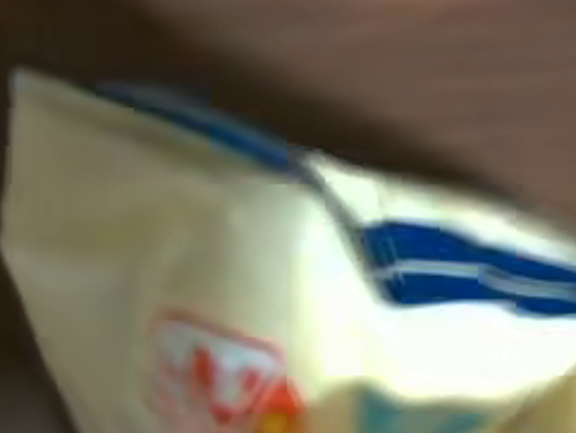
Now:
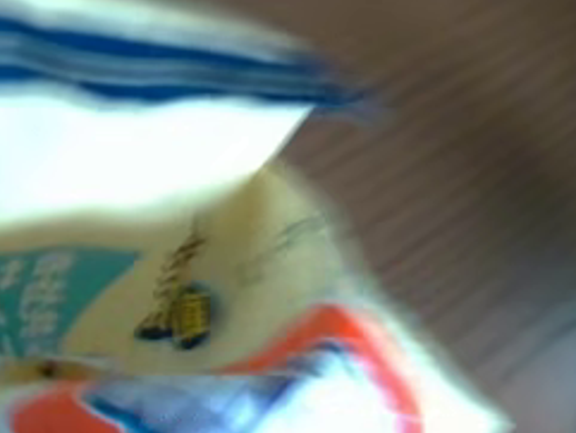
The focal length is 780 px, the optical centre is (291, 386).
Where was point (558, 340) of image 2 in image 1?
out of view
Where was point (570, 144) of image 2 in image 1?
out of view
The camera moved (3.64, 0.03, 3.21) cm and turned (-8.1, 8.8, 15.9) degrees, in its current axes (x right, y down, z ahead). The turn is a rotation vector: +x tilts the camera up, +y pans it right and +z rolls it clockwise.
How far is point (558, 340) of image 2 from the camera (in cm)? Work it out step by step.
Same point in image 1: out of view, so can't triangulate
Estimated depth ≈ 23.0 cm
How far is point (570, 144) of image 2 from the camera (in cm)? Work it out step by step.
Same point in image 1: out of view, so can't triangulate
Estimated depth ≈ 22.8 cm
